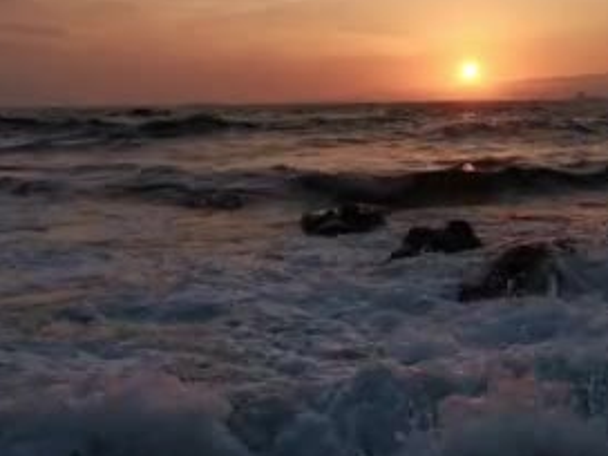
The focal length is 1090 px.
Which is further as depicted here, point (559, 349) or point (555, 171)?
point (555, 171)

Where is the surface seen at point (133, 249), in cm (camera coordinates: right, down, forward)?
(-194, 24, 1267)

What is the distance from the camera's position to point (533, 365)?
21.9ft

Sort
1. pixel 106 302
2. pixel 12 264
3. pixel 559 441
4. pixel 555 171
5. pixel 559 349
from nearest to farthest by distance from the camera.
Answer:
pixel 559 441, pixel 559 349, pixel 106 302, pixel 12 264, pixel 555 171

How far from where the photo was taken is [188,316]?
898 cm

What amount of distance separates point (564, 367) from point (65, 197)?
42.9 ft

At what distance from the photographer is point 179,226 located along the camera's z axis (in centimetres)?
1488

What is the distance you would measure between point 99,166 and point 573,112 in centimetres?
4429

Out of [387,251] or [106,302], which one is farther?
[387,251]

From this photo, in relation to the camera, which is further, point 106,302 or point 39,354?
point 106,302

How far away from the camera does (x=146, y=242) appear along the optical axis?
43.5ft

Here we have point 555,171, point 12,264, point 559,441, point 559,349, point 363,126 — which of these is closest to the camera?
point 559,441

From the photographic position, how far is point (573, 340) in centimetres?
733

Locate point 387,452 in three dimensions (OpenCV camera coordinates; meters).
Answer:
(0.43, 1.15, 5.57)

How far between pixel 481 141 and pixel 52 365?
1091 inches

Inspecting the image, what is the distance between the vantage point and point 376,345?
7.91 m

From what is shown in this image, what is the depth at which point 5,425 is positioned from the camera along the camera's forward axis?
582 cm

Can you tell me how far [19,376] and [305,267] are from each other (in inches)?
176

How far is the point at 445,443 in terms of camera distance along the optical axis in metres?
5.52

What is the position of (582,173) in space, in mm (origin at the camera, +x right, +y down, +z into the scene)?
(5296, -1043, 20482)

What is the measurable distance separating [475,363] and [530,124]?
4018cm

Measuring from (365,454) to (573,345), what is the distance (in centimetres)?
218

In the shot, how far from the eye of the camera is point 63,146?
102 feet
